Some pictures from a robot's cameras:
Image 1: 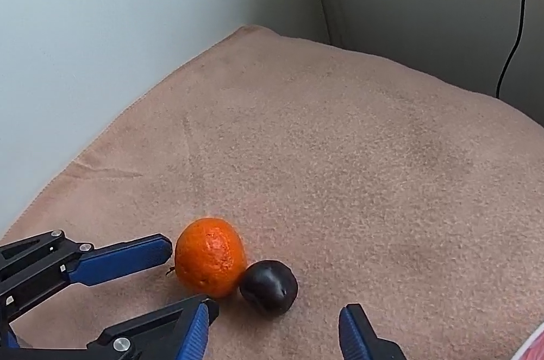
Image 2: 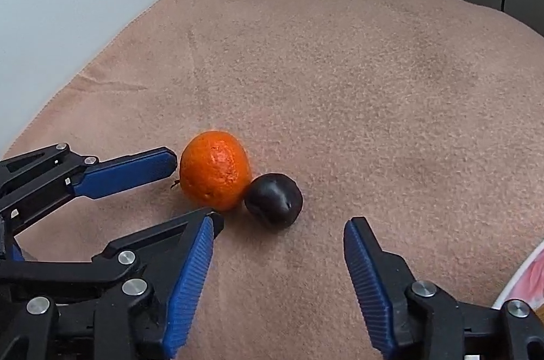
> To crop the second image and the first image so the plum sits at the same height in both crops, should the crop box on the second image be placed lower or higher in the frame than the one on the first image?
higher
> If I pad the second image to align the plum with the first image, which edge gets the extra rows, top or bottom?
top
